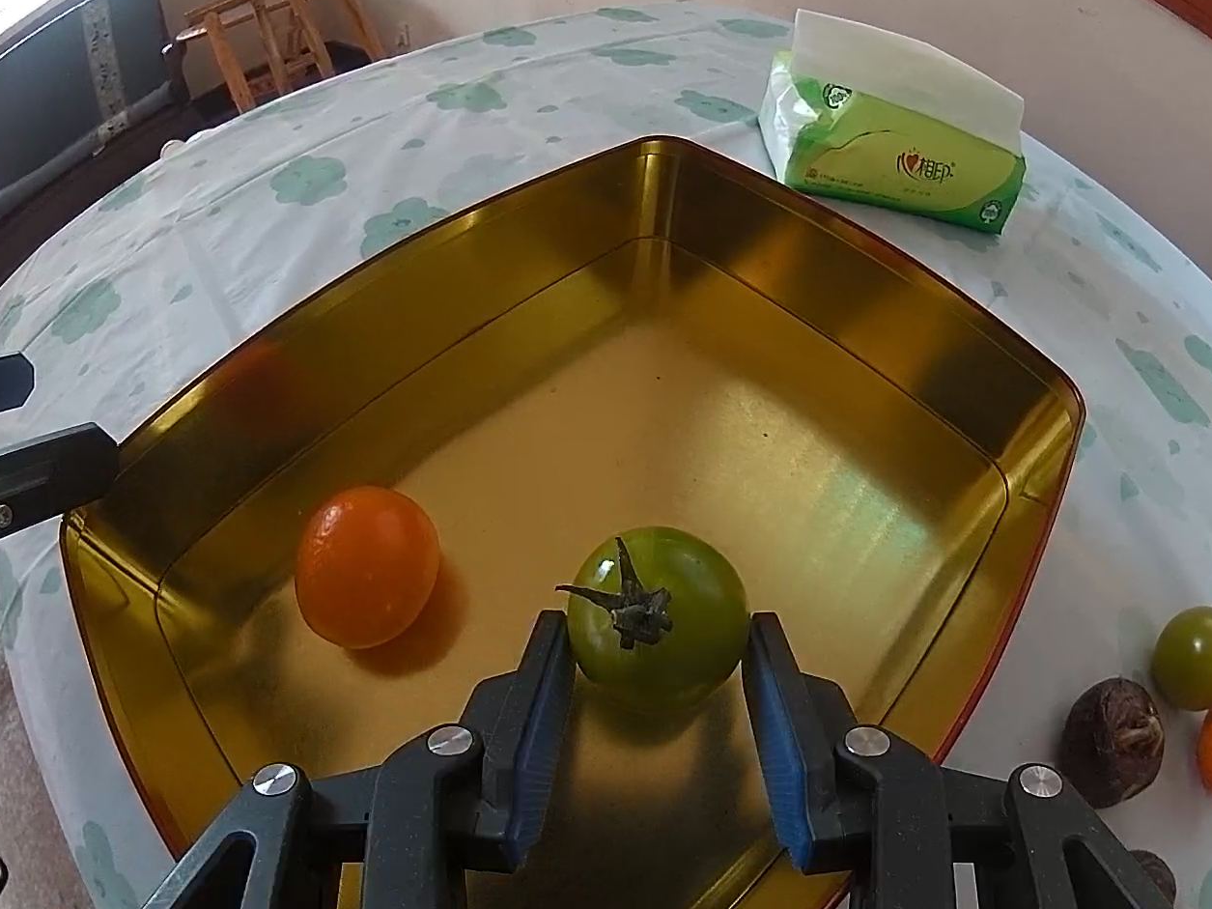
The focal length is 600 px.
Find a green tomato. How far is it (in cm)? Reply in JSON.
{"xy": [655, 610], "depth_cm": 10.2}
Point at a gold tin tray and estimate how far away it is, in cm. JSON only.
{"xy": [644, 335], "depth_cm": 20.3}
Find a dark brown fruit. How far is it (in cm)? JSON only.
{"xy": [1112, 741], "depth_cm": 11.3}
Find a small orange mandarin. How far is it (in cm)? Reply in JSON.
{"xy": [365, 571], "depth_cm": 11.8}
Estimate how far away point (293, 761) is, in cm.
11.8
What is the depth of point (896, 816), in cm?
6.0
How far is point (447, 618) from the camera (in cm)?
14.4
